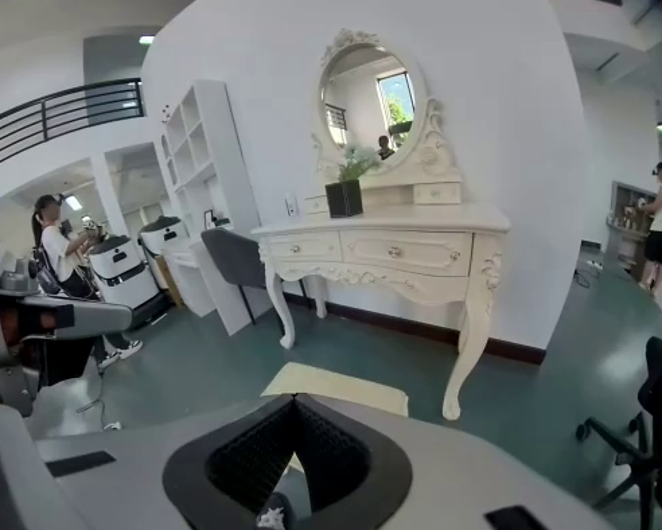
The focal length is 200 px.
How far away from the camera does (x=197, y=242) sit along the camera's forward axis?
3.606 feet

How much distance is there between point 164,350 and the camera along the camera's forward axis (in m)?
1.25

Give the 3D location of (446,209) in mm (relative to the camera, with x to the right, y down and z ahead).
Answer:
(372, -185, 630)

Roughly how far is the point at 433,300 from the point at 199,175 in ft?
5.95

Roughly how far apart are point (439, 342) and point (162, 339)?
2.19m

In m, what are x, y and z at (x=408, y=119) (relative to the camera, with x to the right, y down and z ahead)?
(0.340, -0.621, 0.780)

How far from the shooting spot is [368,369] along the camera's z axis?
94.9 cm

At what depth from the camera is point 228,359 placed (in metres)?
1.11

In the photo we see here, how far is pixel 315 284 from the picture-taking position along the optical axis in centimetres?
132.1

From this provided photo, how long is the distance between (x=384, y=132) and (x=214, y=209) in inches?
63.62

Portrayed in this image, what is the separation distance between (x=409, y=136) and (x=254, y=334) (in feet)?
4.77

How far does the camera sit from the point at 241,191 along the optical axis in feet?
4.51

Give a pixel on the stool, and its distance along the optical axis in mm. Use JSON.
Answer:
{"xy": [337, 385], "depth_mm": 463}

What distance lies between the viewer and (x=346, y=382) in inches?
18.47

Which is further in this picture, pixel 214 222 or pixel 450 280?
pixel 214 222

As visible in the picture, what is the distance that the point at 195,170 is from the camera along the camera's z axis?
1.34m

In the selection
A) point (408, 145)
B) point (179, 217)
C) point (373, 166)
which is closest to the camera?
point (373, 166)

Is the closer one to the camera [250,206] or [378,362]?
[378,362]
